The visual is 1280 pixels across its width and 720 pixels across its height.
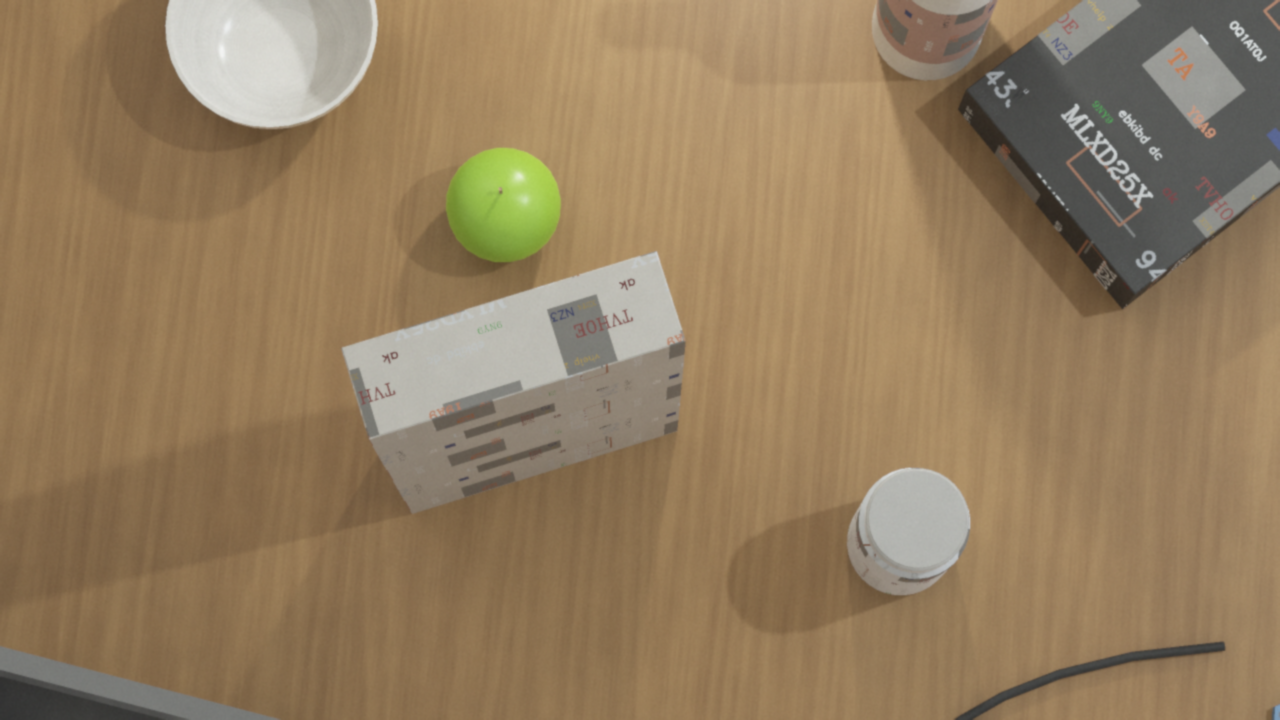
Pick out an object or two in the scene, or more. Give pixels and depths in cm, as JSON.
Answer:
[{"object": "bowl", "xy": [271, 55], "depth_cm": 197.8}, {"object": "box", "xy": [523, 383], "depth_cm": 161.5}]

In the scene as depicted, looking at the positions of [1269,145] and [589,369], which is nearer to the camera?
[589,369]

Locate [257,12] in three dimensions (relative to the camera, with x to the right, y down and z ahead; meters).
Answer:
(-0.262, -0.238, 1.983)

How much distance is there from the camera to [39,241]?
1958 millimetres

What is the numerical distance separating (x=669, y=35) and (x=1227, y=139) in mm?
383

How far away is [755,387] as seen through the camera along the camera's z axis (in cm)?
194.0

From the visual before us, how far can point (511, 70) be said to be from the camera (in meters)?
1.980

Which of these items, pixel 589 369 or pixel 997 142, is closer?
pixel 589 369

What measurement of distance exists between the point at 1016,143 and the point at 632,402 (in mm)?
342

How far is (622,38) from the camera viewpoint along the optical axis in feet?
6.511

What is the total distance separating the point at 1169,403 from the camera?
1.939 m

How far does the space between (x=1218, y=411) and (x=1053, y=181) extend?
0.192 m

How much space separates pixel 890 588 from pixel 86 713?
0.533m

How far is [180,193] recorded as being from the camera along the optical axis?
1964mm

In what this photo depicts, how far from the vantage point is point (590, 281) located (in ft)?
5.332

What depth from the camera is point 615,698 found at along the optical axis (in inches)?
74.91

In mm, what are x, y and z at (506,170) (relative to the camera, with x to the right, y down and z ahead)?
(-88, -124, 1897)
